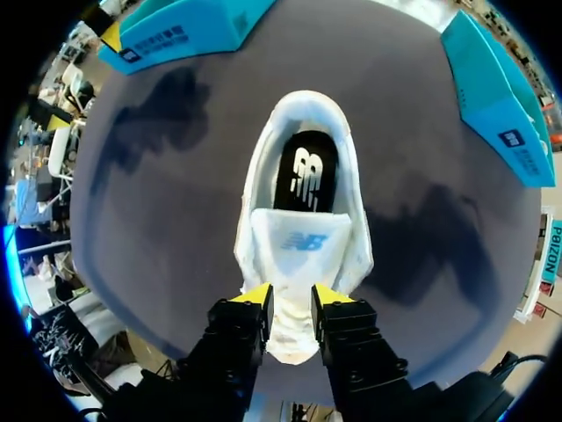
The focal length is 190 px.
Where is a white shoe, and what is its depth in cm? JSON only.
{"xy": [285, 242], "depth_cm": 11.4}
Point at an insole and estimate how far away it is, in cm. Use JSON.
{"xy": [305, 188], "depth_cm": 17.4}
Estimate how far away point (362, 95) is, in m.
0.20
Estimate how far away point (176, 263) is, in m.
0.24
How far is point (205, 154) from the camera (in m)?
0.22
